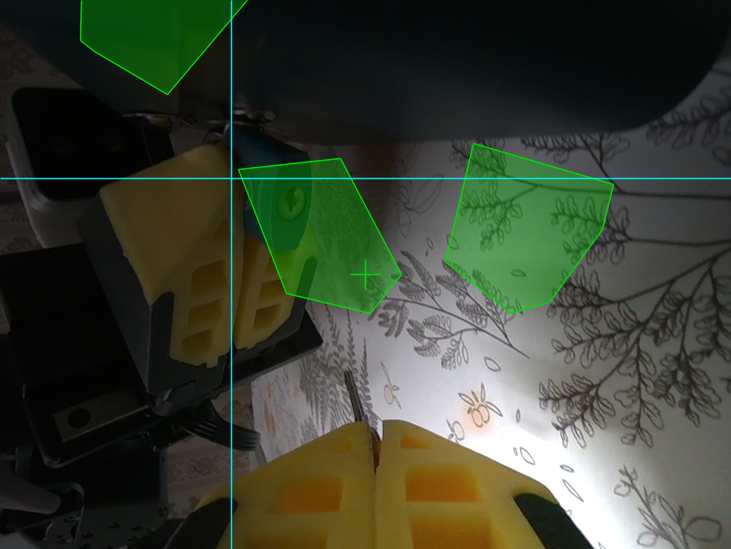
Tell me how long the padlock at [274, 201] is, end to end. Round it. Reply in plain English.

Probably 3 cm.

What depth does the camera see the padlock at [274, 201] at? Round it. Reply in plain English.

Close to 10 cm.

